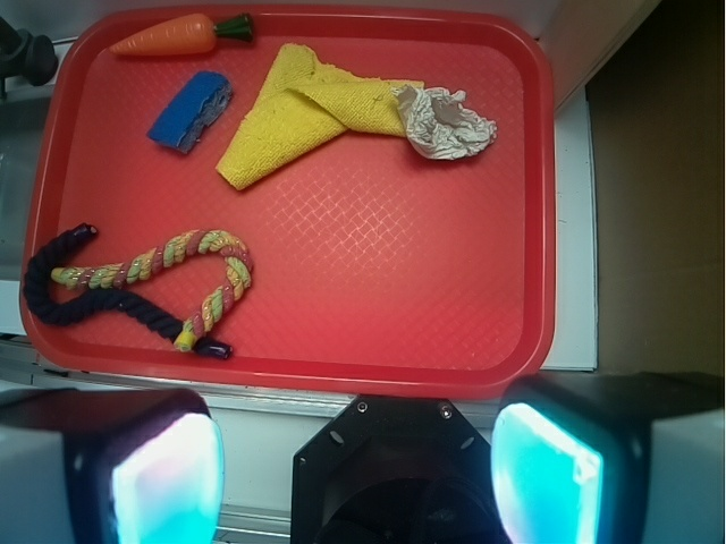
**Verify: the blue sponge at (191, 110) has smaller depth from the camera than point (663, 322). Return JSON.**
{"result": false}

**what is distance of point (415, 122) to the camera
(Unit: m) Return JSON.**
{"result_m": 0.265}

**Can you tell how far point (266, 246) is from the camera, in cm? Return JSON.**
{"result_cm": 29.8}

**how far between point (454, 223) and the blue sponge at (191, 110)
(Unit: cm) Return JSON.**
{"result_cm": 22.6}

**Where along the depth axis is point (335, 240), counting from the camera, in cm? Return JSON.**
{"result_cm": 29.7}

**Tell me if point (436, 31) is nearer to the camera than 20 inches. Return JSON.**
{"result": true}

